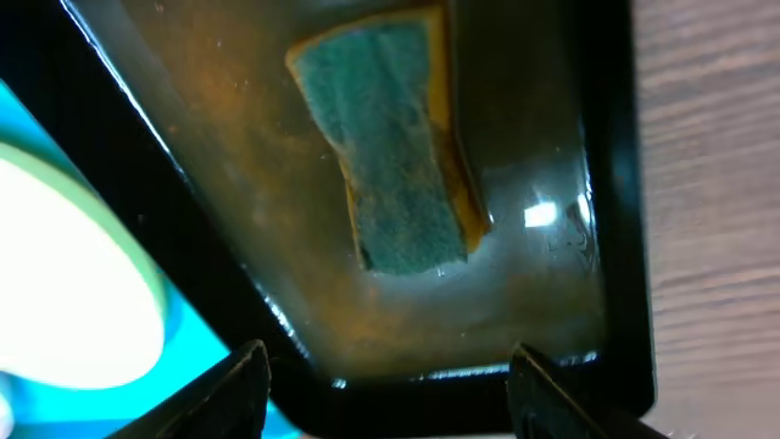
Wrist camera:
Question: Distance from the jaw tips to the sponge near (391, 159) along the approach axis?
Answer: 7.1 cm

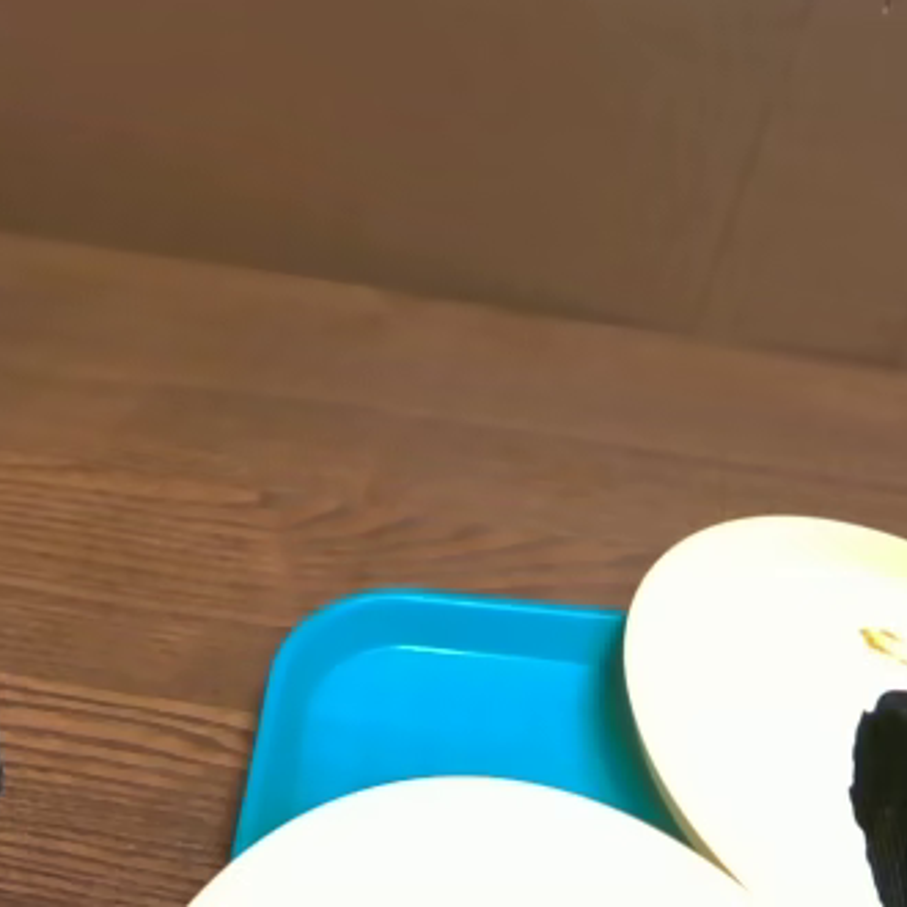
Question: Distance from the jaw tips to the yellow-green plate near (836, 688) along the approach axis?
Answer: 17.4 cm

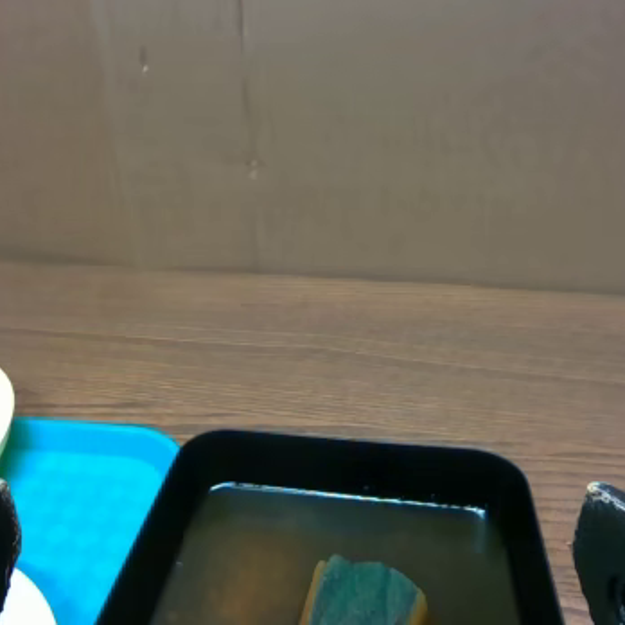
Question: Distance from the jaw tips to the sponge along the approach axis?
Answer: 11.9 cm

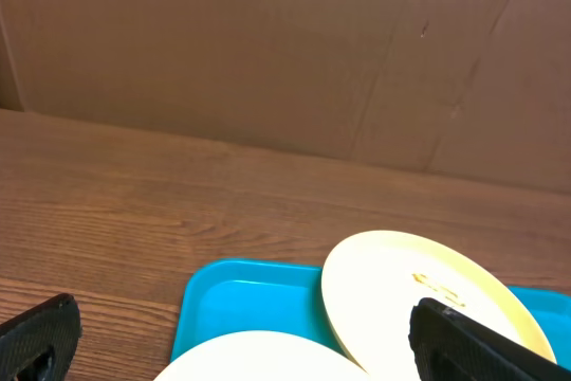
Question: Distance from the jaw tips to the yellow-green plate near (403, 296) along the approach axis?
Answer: 17.2 cm

